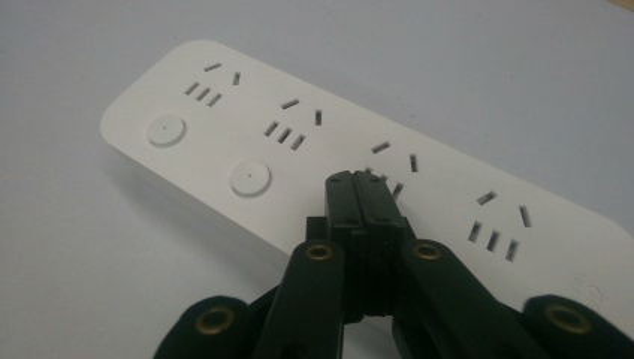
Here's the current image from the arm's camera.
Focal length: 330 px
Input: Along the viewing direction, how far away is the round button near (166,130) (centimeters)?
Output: About 12.7 cm
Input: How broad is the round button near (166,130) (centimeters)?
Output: About 1.5 cm
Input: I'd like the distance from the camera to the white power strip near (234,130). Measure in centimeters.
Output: About 12.9 cm
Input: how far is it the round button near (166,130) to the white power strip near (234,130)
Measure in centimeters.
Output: About 2.6 cm
